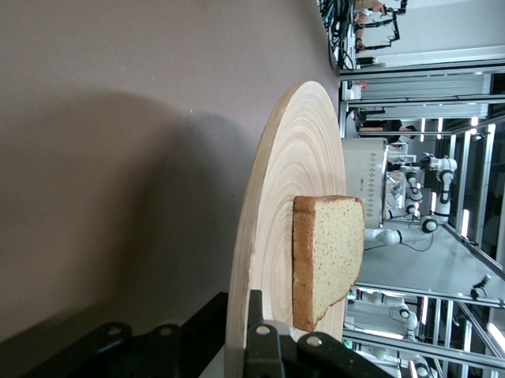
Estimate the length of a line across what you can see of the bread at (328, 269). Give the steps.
True size ~ 9.2 cm
Edges: (328, 196), (328, 309)
Size in pixels = 309 - 196 = 113 px
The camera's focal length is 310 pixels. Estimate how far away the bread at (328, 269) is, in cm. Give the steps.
Depth = focal length * true size / size in pixels = 310 * 9.2 / 113 = 25.2 cm
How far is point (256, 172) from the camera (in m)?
0.13
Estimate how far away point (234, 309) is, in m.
0.11
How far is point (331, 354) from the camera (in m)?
0.10
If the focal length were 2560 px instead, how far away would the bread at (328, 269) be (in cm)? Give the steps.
Depth = focal length * true size / size in pixels = 2560 * 9.2 / 113 = 208.4 cm
